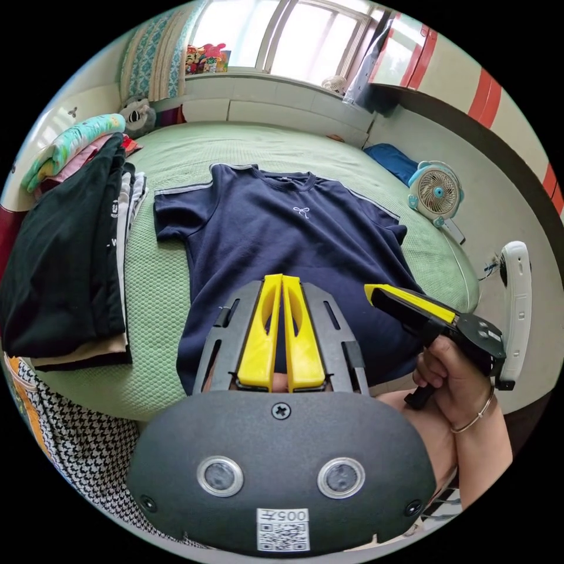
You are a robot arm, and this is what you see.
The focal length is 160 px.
Between the spot at pixel (246, 237) and the spot at pixel (333, 362), the one that lies farther from the camera is the spot at pixel (246, 237).
The distance from the camera to the spot at pixel (178, 170) is forty-one centimetres.
In camera coordinates, the spot at pixel (298, 187) has a depth of forty-six centimetres.
The spot at pixel (241, 427) appears at a camera distance of four centimetres.
The range from the camera to the spot at pixel (248, 232) is thirty-three centimetres.
The camera's distance to the spot at pixel (150, 236) comes out to twenty-seven centimetres.
Measured in 3D, the distance from the spot at pixel (333, 362) to the spot at pixel (241, 427) is five centimetres.
The distance from the spot at pixel (248, 232) to the spot at pixel (298, 187) is twenty-six centimetres.
